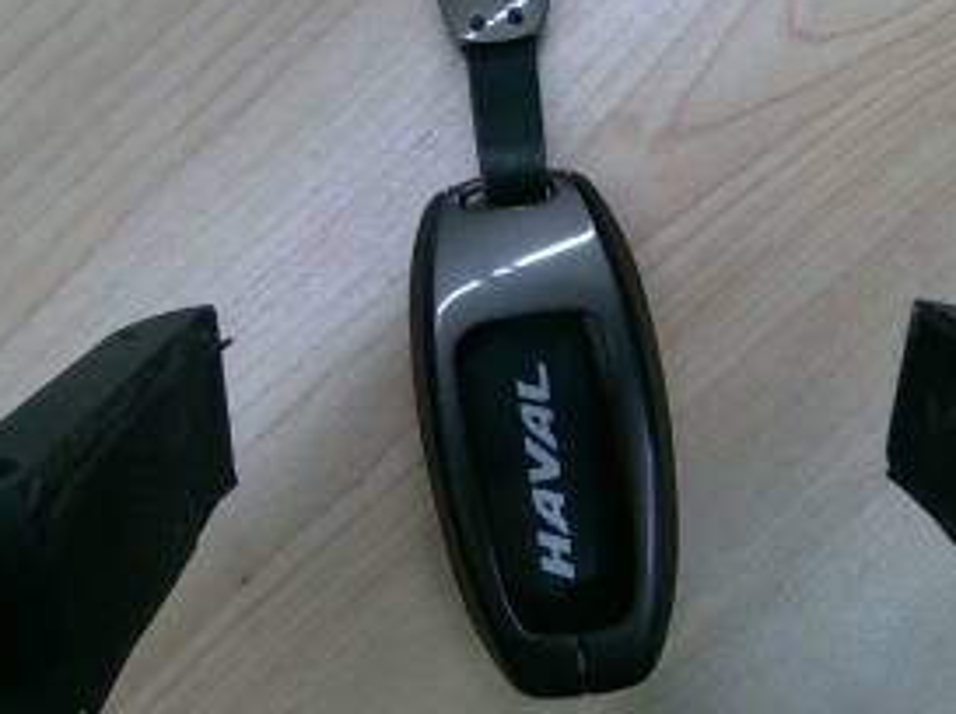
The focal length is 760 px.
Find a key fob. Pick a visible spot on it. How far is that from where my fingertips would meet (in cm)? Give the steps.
Where the fingertips would meet: at (544, 344), depth ≈ 11.4 cm
Key fob: at (544, 414), depth ≈ 12.2 cm
Ahead = object depth − fingertip depth = 12.2 − 11.4 = 0.8 cm
Right of the fingertips ≈ 0.1 cm
Down from the fingertips ≈ 1.2 cm
Straight-line distance = √(ahead² + right² + down²) = √(0.8² + 0.1² + 1.2²) = 1.4 cm
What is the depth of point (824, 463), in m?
0.138
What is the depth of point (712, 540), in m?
0.139
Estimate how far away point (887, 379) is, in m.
0.137
